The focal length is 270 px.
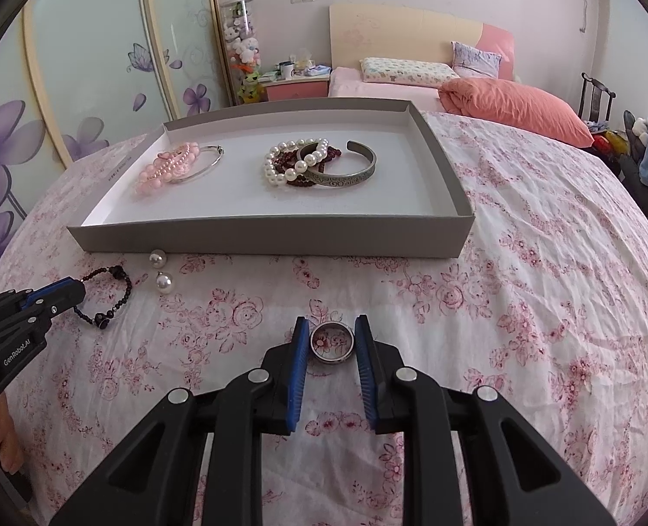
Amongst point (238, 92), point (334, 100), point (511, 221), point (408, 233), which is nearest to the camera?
point (408, 233)

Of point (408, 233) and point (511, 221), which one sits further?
point (511, 221)

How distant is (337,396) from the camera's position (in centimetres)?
10.8

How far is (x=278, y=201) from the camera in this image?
7.56 inches

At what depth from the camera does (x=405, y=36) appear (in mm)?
1334

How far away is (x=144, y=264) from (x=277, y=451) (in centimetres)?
15.5

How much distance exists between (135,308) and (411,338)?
0.167m

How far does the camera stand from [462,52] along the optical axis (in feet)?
4.141

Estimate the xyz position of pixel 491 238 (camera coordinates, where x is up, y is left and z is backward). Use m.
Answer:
(0.016, -0.115, -0.156)

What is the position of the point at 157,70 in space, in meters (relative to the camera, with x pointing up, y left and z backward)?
(1.044, 0.931, -0.958)

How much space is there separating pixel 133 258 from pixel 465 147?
332 millimetres

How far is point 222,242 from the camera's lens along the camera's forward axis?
0.494 feet

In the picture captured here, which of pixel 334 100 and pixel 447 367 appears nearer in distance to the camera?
pixel 447 367

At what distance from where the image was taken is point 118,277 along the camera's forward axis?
0.523 ft

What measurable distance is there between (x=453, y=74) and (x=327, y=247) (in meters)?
1.852

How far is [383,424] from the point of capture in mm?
64

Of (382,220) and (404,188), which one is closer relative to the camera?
(382,220)

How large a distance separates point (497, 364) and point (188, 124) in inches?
15.45

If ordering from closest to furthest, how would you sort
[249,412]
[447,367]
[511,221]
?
[249,412] < [447,367] < [511,221]

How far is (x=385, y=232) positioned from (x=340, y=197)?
67 mm

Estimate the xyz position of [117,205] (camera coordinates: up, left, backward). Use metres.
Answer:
(0.060, 0.224, -0.220)

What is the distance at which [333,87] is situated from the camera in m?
1.323

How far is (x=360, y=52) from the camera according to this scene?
147.7 cm
